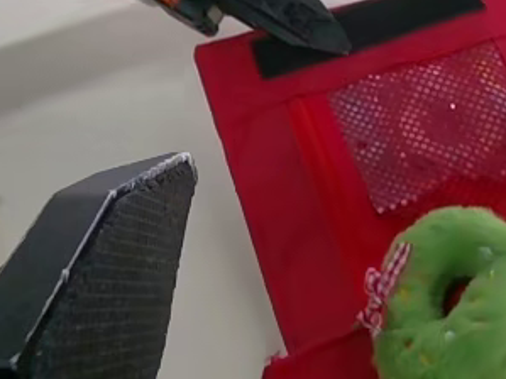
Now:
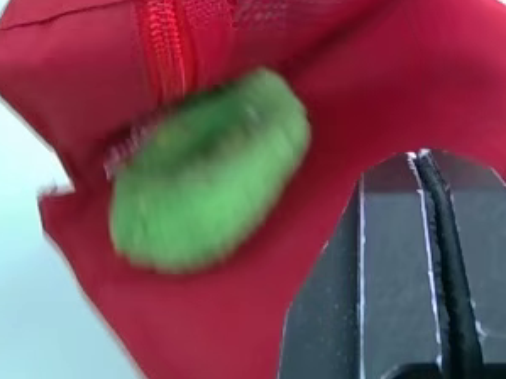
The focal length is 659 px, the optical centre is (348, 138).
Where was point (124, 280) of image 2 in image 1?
moved
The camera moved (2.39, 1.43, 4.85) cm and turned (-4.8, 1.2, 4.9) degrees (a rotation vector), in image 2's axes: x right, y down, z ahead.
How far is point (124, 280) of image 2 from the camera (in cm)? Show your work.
Same point in image 1: it moved, so can't triangulate
Estimated depth ≈ 18.8 cm
